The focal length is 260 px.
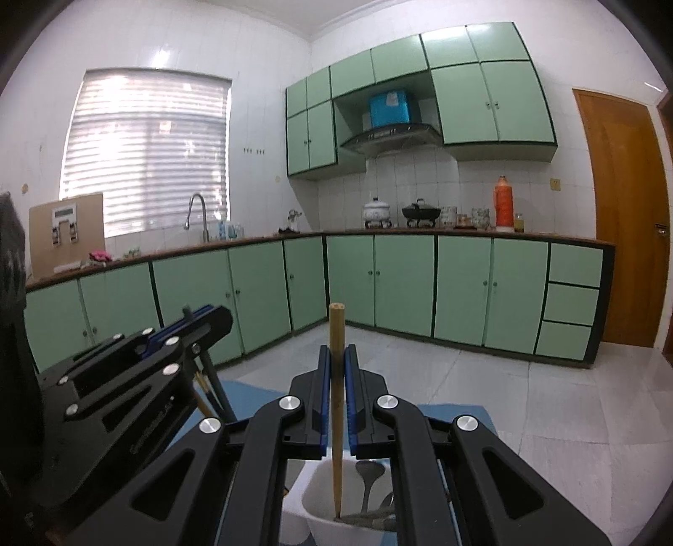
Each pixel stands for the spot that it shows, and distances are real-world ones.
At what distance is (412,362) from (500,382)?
565 millimetres

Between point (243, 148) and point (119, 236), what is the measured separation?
4.273 ft

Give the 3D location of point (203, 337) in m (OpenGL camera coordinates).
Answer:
(-0.066, -0.025, -0.116)

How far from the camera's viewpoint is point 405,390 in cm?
123.5

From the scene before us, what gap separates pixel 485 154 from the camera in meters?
1.468

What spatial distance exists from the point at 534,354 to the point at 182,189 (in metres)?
2.696

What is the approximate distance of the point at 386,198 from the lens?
2257 mm

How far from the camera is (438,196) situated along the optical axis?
1.939 metres

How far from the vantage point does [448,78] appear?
3.976 feet

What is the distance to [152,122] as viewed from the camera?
4.192 ft

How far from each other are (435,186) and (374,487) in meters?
2.181

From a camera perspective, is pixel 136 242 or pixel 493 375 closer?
pixel 493 375

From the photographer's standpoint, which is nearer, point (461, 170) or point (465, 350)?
point (465, 350)

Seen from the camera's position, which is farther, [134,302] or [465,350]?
[465,350]

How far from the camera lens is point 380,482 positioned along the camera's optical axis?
0.562ft

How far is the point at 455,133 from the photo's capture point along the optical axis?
1.333m

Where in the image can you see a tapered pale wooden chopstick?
[336, 399]

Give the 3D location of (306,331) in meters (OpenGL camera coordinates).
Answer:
(-0.247, -0.363, -2.090)
